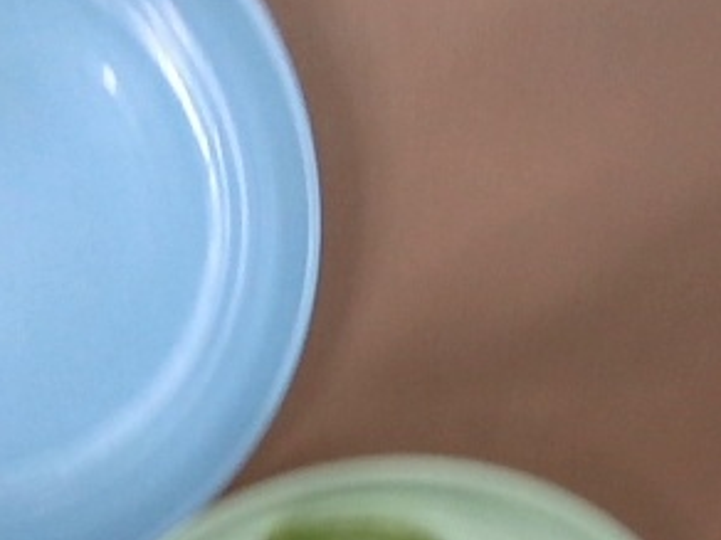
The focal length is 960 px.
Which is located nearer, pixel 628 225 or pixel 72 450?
pixel 72 450

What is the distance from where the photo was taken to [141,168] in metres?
0.245

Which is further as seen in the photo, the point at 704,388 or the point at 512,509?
the point at 704,388

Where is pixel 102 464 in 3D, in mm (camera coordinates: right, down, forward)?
(-68, 51, 245)

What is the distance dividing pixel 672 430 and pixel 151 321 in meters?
0.153

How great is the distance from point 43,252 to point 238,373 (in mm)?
60

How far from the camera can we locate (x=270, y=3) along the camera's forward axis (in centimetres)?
25.5

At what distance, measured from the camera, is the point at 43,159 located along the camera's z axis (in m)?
0.243

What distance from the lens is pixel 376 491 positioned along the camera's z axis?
0.810 ft

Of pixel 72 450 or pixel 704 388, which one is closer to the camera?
pixel 72 450

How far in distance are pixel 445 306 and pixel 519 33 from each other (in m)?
0.077

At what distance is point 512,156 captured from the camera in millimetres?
268

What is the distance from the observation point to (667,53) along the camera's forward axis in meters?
0.270

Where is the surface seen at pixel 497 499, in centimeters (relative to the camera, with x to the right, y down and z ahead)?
(3.6, 6.0, 24.9)

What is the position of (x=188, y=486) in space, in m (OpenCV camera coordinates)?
(-0.044, 0.055, 0.238)

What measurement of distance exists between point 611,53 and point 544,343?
0.082 metres

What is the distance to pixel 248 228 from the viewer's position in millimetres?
241

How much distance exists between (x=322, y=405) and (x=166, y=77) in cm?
9.8

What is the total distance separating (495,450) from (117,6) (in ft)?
0.515

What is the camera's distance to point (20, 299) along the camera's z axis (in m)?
0.246

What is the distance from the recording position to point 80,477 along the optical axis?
0.246 meters
